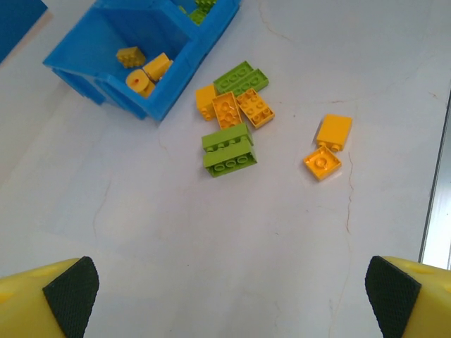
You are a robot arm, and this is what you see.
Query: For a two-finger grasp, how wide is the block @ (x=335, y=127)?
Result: 1.3 inches.
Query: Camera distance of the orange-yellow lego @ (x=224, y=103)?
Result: 15.4 inches.
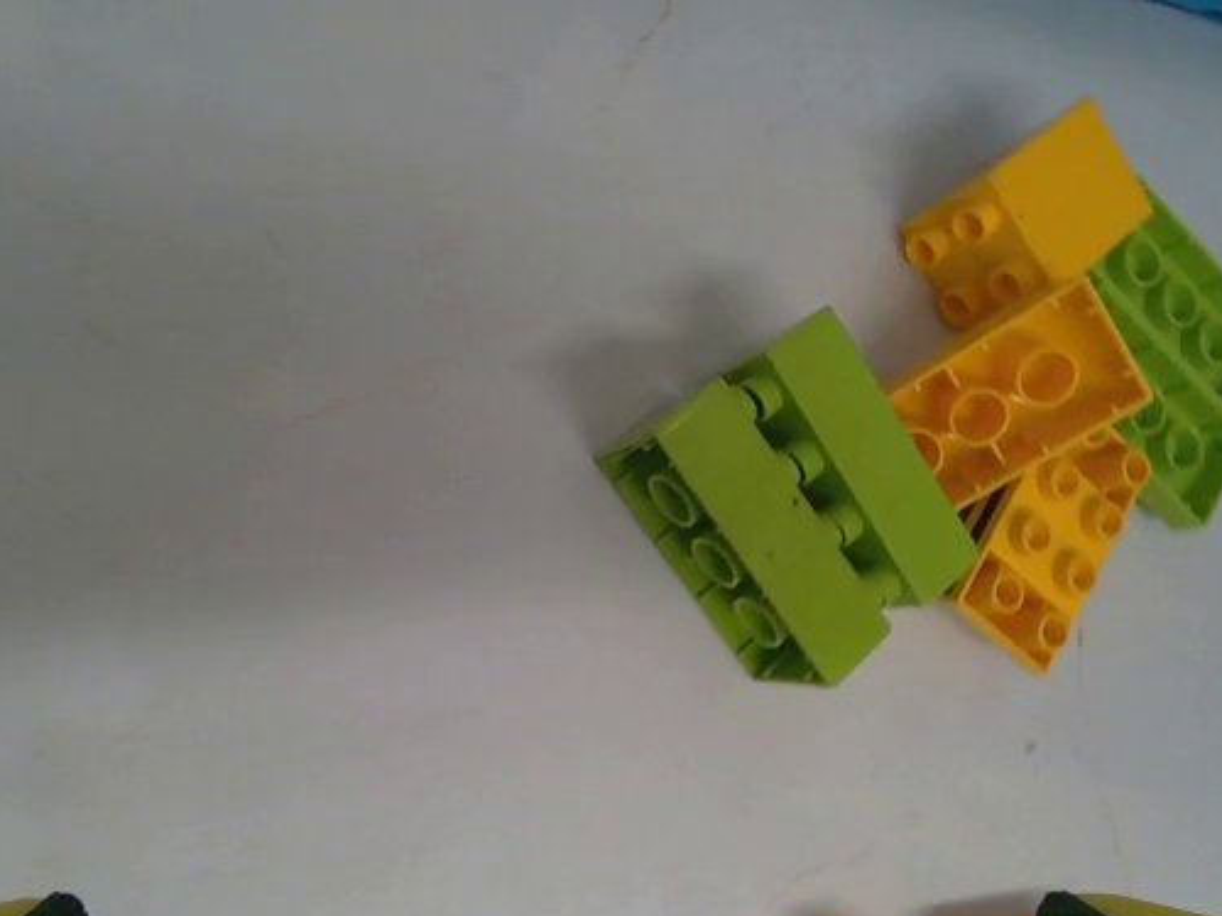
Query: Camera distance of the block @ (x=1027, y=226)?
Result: 8.4 inches.
